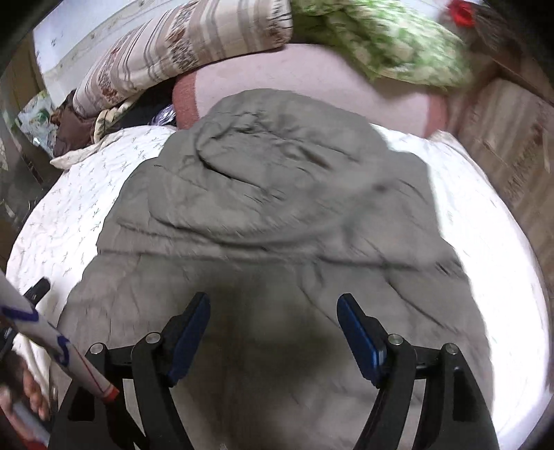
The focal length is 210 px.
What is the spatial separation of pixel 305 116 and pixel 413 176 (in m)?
0.148

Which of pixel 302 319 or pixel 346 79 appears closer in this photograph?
pixel 302 319

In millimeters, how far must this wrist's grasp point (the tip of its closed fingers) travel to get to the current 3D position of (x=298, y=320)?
56

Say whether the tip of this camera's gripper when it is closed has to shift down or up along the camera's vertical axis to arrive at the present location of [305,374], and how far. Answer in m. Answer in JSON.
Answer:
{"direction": "down", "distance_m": 0.067}

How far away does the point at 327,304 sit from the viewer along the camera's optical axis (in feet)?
0.571

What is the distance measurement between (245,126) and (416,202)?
0.217 meters

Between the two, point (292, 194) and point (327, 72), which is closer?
point (292, 194)

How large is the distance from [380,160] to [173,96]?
0.582 m

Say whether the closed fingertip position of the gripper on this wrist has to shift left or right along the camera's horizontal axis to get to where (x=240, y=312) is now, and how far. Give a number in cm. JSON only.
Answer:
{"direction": "left", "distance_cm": 3.2}

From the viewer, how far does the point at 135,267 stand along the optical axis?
0.215m

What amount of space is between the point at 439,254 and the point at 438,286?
1.34 inches

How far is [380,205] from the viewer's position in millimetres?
177

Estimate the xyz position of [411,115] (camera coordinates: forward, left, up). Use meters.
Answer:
(0.403, -0.359, 0.322)

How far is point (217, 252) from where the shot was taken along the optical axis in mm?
229

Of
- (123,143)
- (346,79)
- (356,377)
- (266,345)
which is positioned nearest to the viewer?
(356,377)

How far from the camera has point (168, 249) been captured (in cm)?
22.8

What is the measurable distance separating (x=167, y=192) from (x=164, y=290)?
0.339 feet

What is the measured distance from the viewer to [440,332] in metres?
0.131

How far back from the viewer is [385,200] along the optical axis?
0.175 m

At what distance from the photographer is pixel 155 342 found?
66 millimetres

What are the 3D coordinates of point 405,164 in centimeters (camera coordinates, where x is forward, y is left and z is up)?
(20.5, -15.5, 8.7)

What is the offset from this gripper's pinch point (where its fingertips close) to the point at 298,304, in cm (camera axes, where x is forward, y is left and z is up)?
(5.1, -2.0, -2.2)

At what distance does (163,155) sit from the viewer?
0.757 feet

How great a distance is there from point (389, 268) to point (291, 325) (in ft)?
0.376

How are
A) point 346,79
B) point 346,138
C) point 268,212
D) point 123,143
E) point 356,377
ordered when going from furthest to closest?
point 123,143 → point 346,79 → point 346,138 → point 268,212 → point 356,377

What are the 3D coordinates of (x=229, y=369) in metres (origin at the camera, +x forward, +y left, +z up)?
(0.150, 0.037, -0.108)

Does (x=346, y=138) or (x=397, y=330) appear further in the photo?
(x=346, y=138)
